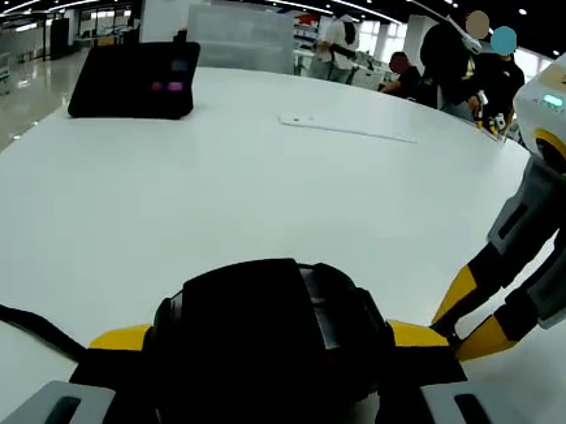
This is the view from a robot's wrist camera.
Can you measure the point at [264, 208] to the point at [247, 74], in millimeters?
About 751 millimeters

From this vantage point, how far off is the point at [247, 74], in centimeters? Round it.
About 84 centimeters

